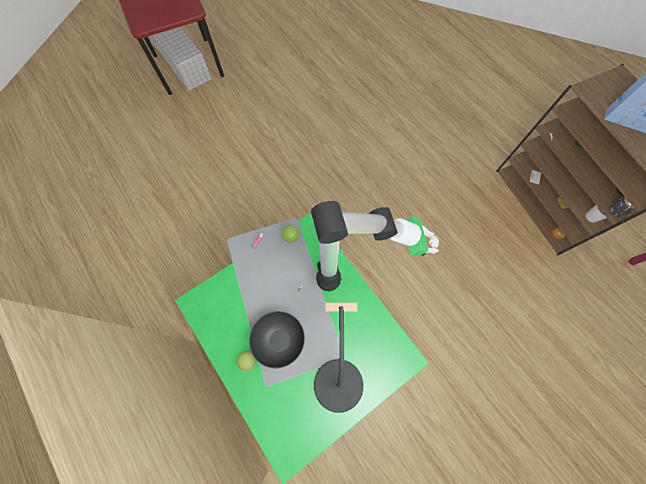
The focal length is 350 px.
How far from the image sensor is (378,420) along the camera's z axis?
1.707 metres

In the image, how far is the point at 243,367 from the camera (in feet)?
3.718

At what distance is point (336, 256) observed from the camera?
38.21 inches

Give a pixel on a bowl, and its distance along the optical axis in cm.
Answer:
[277, 339], 120.8 cm

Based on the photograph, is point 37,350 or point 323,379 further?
point 323,379

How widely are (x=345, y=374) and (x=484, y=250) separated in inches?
50.50

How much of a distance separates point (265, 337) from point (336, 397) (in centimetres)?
30.9

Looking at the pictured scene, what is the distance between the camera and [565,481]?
160.9 centimetres

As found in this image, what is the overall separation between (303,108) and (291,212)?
78.0cm

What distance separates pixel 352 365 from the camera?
3.816ft

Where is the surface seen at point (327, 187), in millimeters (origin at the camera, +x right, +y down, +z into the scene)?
(31, -338, 2163)

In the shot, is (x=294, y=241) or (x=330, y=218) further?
(x=294, y=241)

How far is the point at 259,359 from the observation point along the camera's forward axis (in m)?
1.141

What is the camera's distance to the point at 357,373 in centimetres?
115.5

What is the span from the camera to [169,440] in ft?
3.309

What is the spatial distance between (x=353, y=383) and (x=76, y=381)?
0.762 meters

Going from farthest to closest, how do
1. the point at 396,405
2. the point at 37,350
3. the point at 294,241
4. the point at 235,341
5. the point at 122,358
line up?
the point at 396,405
the point at 294,241
the point at 235,341
the point at 122,358
the point at 37,350

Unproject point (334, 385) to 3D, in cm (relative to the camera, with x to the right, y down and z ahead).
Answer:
(3.9, 47.2, 114.3)
